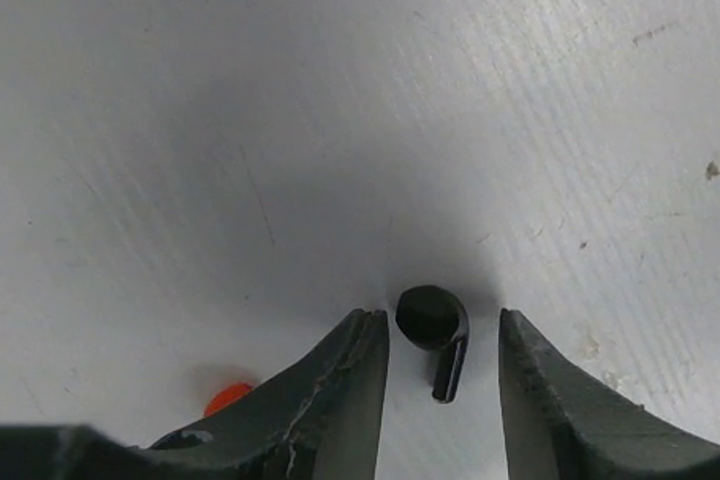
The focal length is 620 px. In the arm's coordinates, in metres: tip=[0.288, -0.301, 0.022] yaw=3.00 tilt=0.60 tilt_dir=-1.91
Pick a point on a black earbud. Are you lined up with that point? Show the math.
Black earbud: at (432, 319)
Spot straight below the gripper: (438, 317)
Error right in the image ≈ -0.001 m
Error up in the image ≈ -0.001 m
Image right, in the arm's axes = (cos(yaw), sin(yaw)) = (cos(3.00), sin(3.00)) = (-0.990, 0.141)
Image up, in the arm's axes = (-sin(yaw), cos(yaw)) = (-0.141, -0.990)
Move = error right × image right + error up × image up = -0.001 × (-0.990, 0.141) + (-0.001) × (-0.141, -0.990) = (0.001, 0.001) m
New position = tip + move = (0.288, -0.301) + (0.001, 0.001) = (0.289, -0.300) m
Length of the move = √(0.001² + 0.001²) = 0.001 m
Lined up (within 0.02 m)? 0.001 < 0.02, so yes
